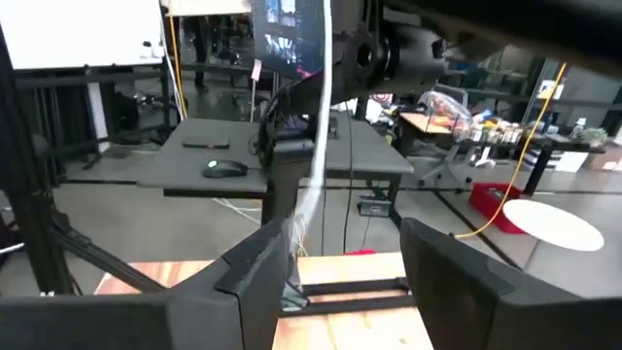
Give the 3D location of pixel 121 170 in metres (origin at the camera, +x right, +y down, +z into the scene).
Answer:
(-1.739, -0.046, 2.769)

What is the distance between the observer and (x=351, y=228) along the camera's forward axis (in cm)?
243.5

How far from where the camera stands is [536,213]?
1.549m

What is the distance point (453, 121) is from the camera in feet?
7.426

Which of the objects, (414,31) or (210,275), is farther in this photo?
(414,31)

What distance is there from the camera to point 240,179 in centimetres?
90.2

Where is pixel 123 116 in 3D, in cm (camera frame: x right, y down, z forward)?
(-185.7, -57.3, 298.5)

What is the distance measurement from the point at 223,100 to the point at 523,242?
3.174 meters

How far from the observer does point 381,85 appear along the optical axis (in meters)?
0.259

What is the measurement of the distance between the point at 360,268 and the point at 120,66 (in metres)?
2.732

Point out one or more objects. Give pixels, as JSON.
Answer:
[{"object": "cord", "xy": [318, 146]}]

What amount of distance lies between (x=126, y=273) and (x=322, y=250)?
5.500ft

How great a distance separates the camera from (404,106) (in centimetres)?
259.1

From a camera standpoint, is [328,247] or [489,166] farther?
[489,166]

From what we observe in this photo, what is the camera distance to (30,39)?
6.488 ft

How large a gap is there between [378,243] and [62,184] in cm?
251.1

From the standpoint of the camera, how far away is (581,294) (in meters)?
2.034

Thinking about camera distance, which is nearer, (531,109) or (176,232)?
(176,232)
